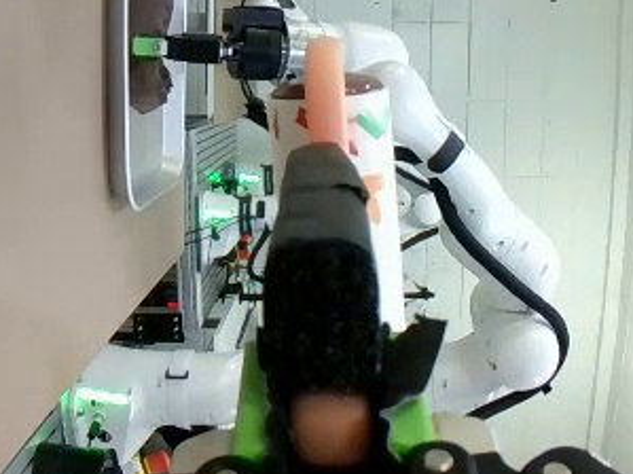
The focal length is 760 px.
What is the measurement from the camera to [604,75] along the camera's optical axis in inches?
155.61

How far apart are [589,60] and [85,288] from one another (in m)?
3.764

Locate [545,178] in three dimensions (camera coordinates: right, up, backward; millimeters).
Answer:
(1262, 314, -4079)

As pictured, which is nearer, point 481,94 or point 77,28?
point 77,28

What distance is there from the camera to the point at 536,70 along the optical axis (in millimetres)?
3961

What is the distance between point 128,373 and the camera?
109.2 cm

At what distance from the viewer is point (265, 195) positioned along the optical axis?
2.678m

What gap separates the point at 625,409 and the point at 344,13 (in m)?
2.640

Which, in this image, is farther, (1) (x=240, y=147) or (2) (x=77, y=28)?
(1) (x=240, y=147)

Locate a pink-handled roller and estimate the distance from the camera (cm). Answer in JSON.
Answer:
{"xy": [324, 278], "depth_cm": 12.2}

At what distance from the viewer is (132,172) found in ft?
3.023

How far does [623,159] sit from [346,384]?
13.985 ft

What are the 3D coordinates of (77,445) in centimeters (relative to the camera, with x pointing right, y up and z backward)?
(-34.5, -30.3, -104.3)

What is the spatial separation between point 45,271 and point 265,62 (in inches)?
14.44

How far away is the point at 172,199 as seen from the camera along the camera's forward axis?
1173mm

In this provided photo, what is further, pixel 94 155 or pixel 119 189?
pixel 119 189

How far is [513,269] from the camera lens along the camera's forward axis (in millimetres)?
950

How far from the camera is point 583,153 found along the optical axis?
13.269 ft
